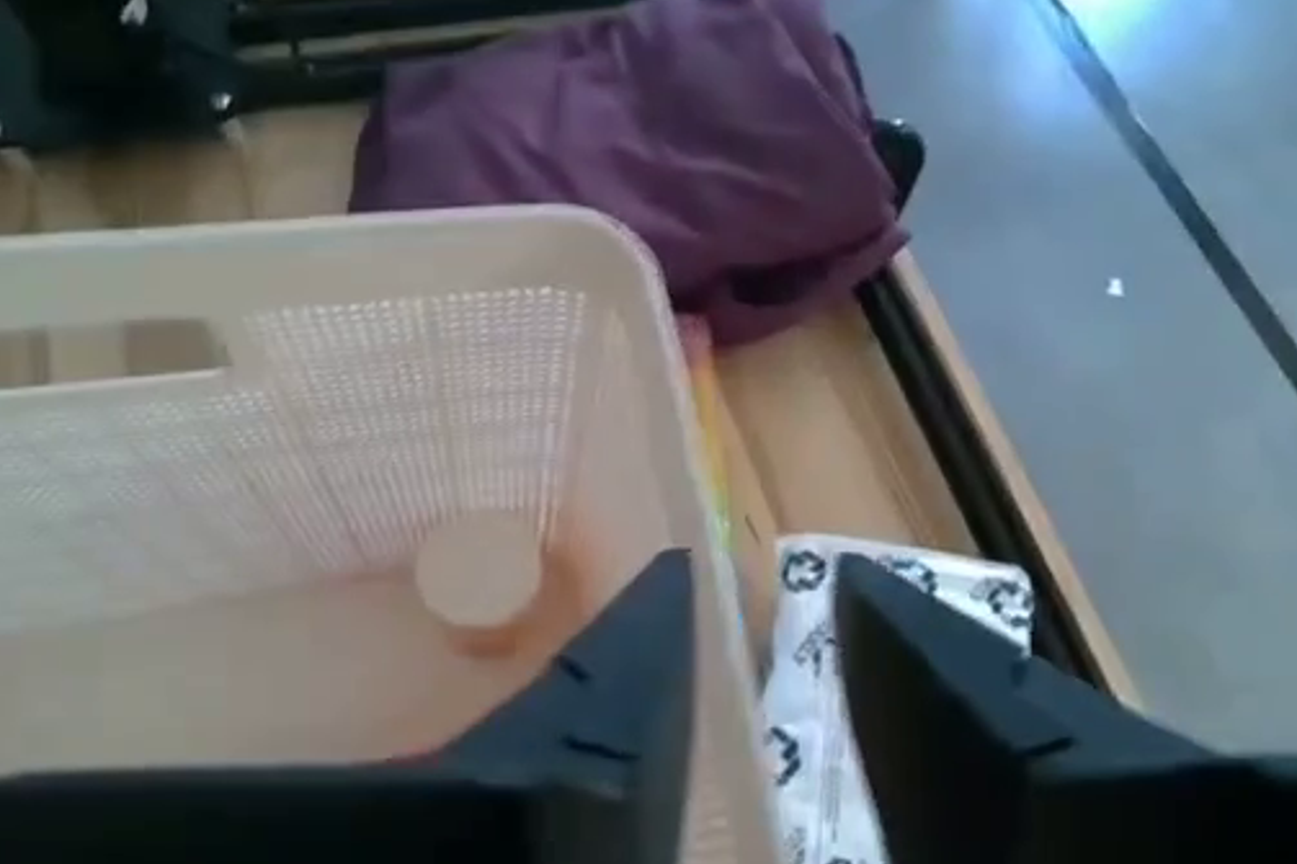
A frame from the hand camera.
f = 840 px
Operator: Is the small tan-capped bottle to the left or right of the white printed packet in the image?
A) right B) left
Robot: B
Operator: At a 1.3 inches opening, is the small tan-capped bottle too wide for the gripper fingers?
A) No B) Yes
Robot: B
